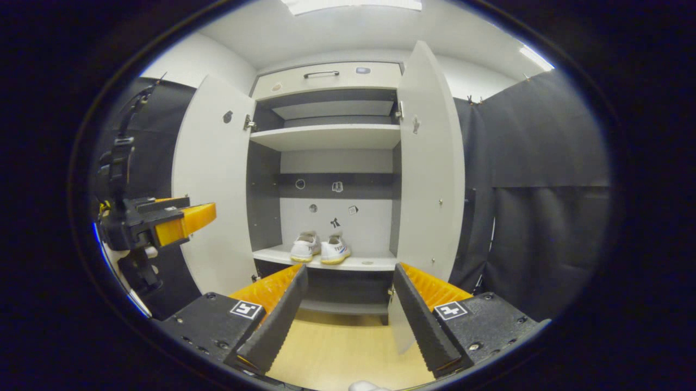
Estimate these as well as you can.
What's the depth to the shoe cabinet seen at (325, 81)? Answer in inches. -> 16.5 in.
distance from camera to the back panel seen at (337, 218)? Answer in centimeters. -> It's about 72.0 cm away.
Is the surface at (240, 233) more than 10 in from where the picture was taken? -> yes
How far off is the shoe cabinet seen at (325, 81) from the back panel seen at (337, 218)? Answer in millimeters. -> Around 589 mm.
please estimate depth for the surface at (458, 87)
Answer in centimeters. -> Roughly 85.7 cm from the viewpoint.
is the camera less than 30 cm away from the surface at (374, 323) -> no
